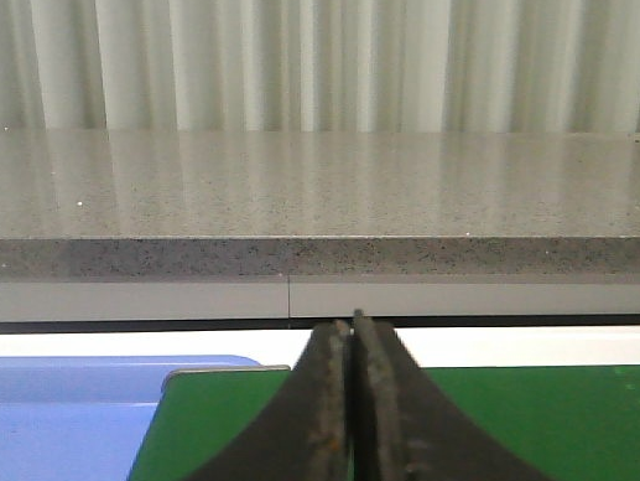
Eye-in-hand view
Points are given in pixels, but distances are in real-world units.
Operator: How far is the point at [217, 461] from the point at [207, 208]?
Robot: about 23.3 inches
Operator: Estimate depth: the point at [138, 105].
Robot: about 44.2 inches
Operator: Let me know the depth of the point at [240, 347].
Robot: about 21.8 inches
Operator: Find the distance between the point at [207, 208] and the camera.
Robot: about 25.6 inches
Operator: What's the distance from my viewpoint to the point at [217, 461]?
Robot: about 2.8 inches
